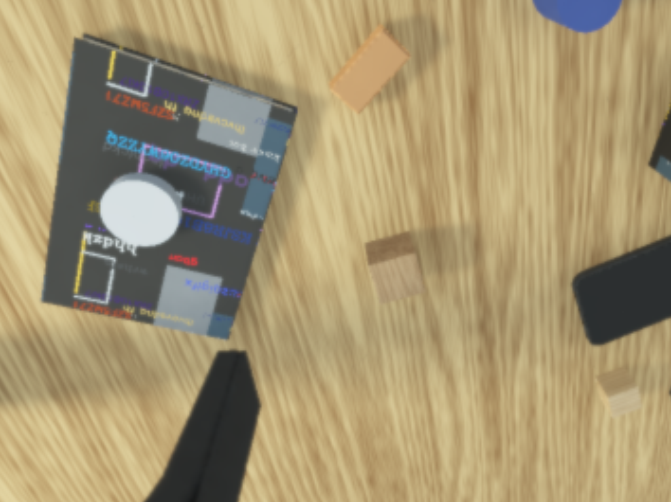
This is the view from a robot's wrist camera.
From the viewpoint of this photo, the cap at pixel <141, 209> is 14 in away.
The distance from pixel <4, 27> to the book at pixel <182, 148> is 4 in.
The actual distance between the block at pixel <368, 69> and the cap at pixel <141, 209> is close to 6 in.
